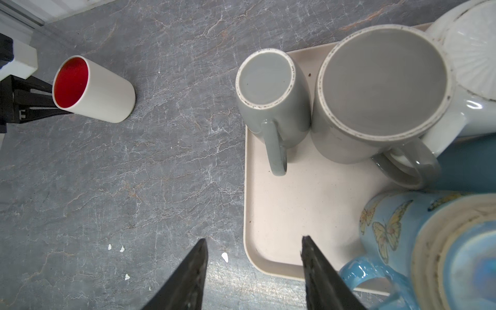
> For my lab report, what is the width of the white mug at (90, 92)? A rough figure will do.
approximately 8 cm
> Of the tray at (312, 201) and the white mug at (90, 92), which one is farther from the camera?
the white mug
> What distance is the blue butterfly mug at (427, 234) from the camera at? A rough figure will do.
approximately 9 cm
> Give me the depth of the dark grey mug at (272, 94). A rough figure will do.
approximately 14 cm
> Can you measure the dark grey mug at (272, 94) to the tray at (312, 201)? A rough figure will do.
approximately 14 cm
